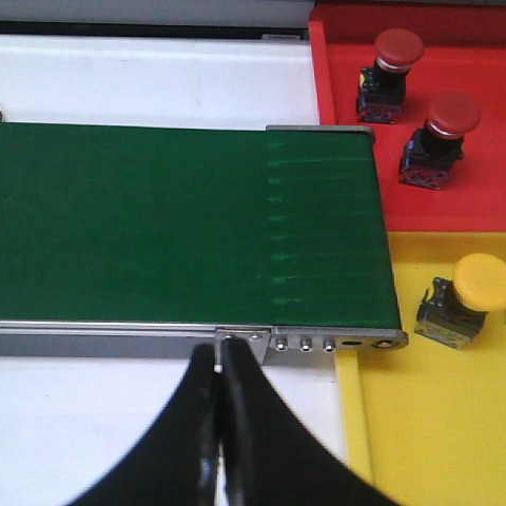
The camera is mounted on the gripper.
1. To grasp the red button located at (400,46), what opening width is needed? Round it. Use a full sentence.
The real width of the red button located at (400,46) is roughly 4 cm.
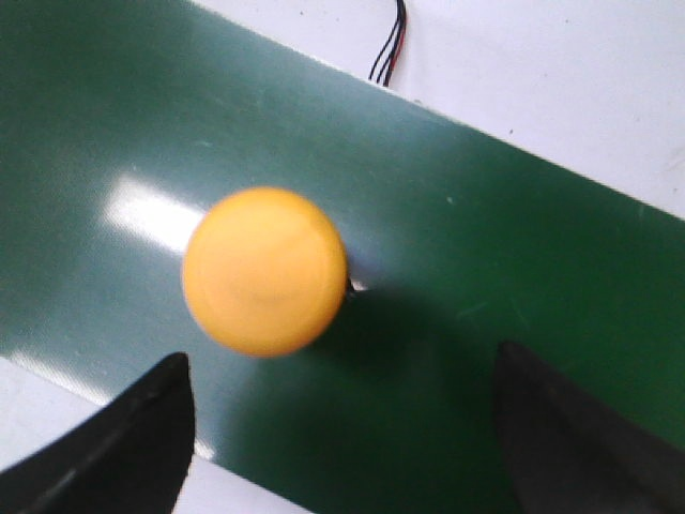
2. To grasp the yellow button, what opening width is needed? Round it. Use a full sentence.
The real width of the yellow button is roughly 3 cm.
